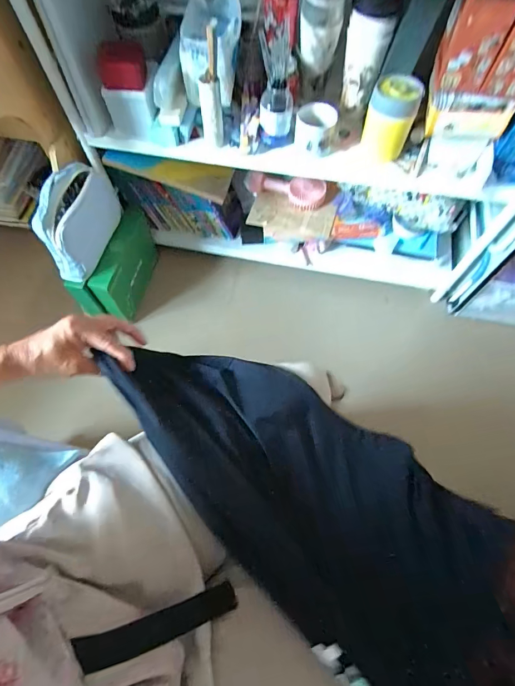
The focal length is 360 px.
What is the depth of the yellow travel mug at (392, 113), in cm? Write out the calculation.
Opposite edges: (407, 75), (376, 161)
Real span ≈ 18.1 cm
Span in pixels = √((407 − 376)² + (161 − 75)²) = 91 px
Depth = focal length × real span ÷ span in pixels = 360 × 18.1 ÷ 91 = 71.6 cm
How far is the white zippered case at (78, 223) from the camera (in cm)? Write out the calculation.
Opposite edges: (107, 175), (59, 271)
Real span ≈ 25.0 cm
Span in pixels = √((107 − 59)² + (271 − 175)²) = 107 px
Depth = focal length × real span ÷ span in pixels = 360 × 25.0 ÷ 107 = 84.1 cm
